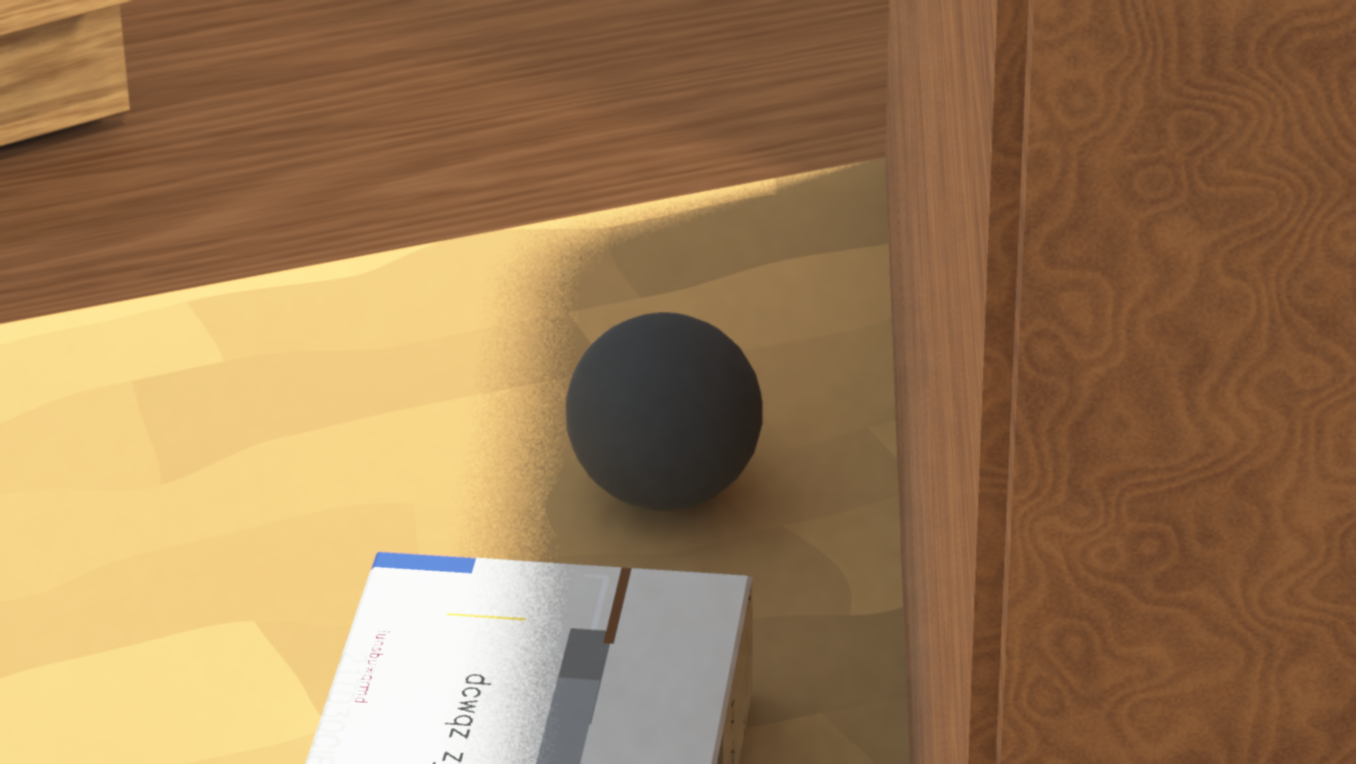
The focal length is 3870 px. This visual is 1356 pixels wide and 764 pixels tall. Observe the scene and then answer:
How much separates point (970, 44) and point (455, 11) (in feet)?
7.26

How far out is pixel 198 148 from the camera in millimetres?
2526

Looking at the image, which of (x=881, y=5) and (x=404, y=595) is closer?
(x=404, y=595)

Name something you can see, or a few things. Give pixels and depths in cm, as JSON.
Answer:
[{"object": "ball", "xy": [663, 411], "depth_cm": 76.0}]

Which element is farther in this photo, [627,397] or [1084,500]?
[627,397]

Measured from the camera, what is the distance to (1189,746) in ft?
1.57

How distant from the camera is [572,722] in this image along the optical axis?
68.0cm

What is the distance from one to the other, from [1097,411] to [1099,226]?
0.082 feet

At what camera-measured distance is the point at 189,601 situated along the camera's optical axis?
29.92 inches

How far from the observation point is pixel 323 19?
2.68 metres

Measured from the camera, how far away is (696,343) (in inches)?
30.17

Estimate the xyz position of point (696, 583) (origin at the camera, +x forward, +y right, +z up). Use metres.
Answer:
(0.715, 0.003, -0.037)

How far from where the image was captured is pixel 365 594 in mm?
713

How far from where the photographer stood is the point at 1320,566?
463mm

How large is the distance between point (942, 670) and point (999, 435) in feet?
0.36

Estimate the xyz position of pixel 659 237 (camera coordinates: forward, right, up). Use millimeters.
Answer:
(878, -4, 33)

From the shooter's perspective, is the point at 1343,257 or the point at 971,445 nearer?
the point at 1343,257

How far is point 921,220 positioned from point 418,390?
187 mm
